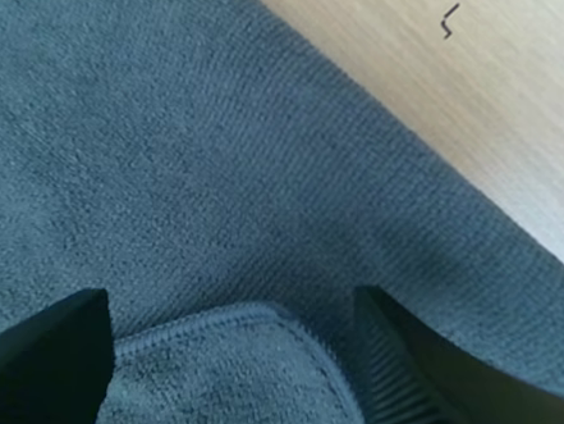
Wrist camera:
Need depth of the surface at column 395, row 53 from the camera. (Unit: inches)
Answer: 5
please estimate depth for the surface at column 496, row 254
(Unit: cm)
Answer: 13
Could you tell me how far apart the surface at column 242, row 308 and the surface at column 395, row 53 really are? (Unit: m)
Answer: 0.08
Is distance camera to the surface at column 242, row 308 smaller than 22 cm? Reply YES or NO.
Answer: YES
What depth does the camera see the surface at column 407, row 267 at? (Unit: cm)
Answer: 13
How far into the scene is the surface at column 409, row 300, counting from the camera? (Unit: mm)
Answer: 133
